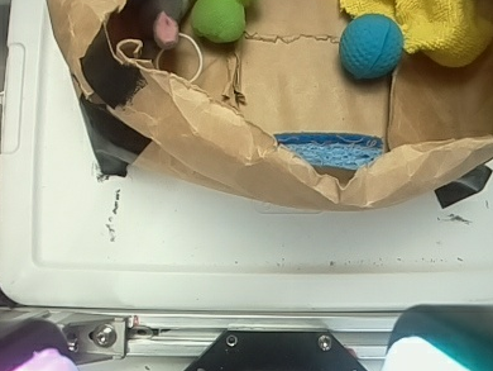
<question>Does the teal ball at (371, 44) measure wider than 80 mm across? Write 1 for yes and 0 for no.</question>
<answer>0</answer>
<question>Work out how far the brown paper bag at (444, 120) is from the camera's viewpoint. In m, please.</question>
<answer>0.284 m</answer>
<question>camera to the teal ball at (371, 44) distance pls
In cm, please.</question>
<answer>25.2 cm</answer>
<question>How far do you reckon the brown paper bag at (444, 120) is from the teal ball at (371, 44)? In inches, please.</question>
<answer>3.2 in</answer>
